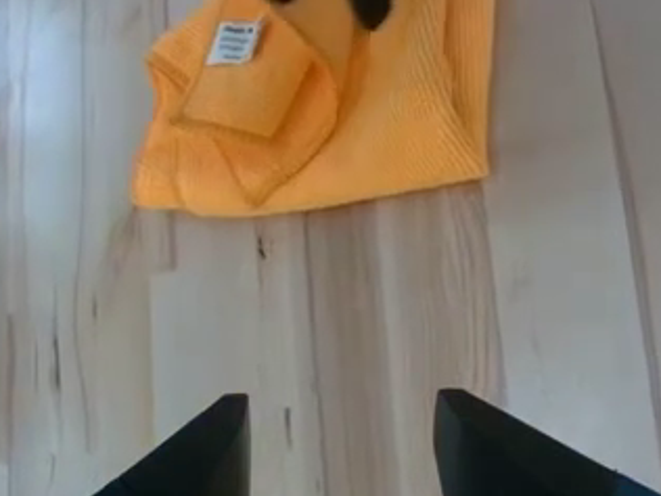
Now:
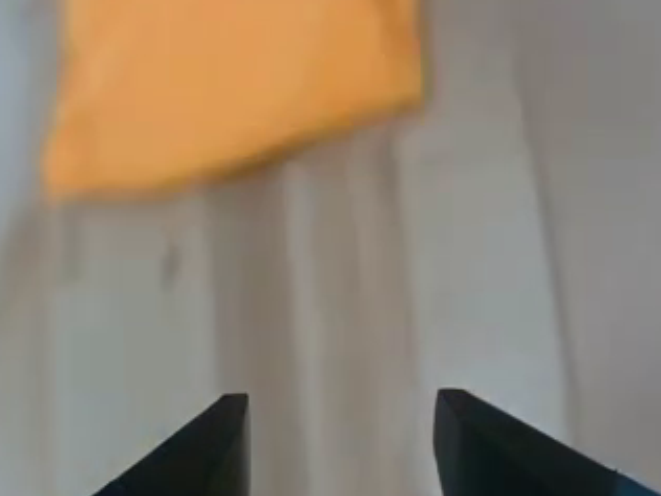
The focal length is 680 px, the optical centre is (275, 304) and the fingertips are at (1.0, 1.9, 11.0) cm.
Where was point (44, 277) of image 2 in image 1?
[145, 275]
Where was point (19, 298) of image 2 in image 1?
[123, 293]
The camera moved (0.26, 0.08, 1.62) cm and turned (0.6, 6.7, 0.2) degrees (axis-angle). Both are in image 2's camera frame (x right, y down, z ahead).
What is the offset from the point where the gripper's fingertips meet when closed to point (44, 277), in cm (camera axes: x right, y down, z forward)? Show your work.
Match in image 1: (145, 275)
Lens distortion: small
With the camera's turn undone = (145, 275) rotated by (-0.6, -6.7, -0.2) degrees = (60, 282)
Shift in x = 60 - 44 = 16 px
Pixels from centre = 60 - 275 = -215 px
Depth = (focal length · move right - pixels from centre · move ahead) / shift = (680 · 0.26 - (-215) · 1.62) / 16 = (176.8 - (-348.3)) / 16 = 525.1 / 16 = 32.8 cm
Right of the camera = (x - centre x) · depth / focal length = (44 - 275) · 32.8 / 680 = -11.1 cm
Down from the camera = (y - centre y) · depth / focal length = (277 - 304) · 32.8 / 680 = -1.3 cm
Offset = (right, down, depth) - fingertips = (-11.1, -1.3, 32.8) - (1.0, 1.9, 11.0) = (-12.1, -3.2, 21.8) cm
Between the fingers? no
